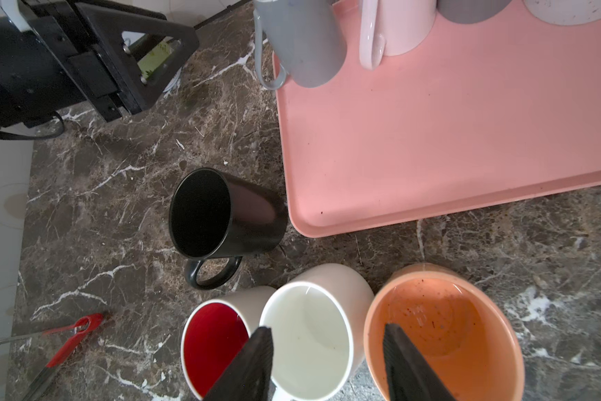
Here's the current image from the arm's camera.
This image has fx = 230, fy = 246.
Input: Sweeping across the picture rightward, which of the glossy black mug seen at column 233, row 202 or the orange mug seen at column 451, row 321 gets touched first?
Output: the glossy black mug
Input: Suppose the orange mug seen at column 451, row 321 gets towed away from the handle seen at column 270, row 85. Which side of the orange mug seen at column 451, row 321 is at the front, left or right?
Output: right
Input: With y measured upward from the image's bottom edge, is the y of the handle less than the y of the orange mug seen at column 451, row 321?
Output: no
